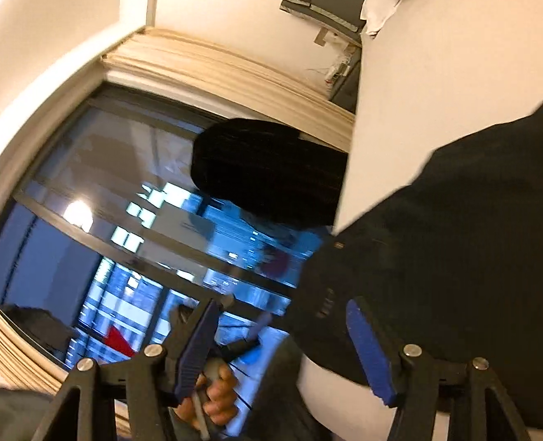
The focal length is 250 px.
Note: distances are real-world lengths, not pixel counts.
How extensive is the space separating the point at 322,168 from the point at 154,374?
1.49m

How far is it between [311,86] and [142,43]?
1876mm

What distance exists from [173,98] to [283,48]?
131.1cm

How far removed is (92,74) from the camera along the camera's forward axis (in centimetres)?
168.5

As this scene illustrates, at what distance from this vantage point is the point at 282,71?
2332 mm

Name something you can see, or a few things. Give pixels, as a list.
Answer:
- window (115,216)
- pants (486,258)

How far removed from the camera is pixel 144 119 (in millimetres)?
2108

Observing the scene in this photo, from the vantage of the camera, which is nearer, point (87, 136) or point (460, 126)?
point (460, 126)

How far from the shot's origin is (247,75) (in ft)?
7.04

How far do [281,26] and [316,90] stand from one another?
2.760ft

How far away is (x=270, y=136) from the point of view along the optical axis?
1.49 metres

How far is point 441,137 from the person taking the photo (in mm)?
267

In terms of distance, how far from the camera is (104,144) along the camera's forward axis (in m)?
1.99

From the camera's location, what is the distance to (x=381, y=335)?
0.293 ft

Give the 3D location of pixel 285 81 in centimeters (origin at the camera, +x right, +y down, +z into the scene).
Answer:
(13.1, -136.6, 222.0)

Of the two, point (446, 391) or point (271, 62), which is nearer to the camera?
point (446, 391)

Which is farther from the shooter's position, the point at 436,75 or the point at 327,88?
the point at 327,88

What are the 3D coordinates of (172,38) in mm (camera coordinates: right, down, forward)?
(-1086, -1989, 2071)
